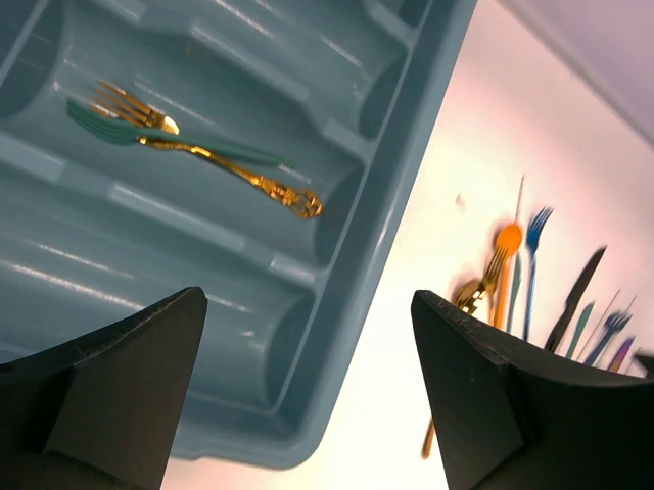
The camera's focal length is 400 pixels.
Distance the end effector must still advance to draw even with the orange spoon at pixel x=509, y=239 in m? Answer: 0.234
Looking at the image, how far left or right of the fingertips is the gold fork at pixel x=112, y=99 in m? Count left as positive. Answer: 0.154
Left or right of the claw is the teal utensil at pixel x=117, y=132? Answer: left
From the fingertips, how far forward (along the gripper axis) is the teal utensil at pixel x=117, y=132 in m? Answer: 0.175
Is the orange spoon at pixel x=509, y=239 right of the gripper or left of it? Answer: right
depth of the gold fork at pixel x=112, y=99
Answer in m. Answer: 0.297
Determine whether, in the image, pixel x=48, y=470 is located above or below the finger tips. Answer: below
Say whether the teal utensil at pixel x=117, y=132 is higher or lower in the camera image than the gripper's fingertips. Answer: higher
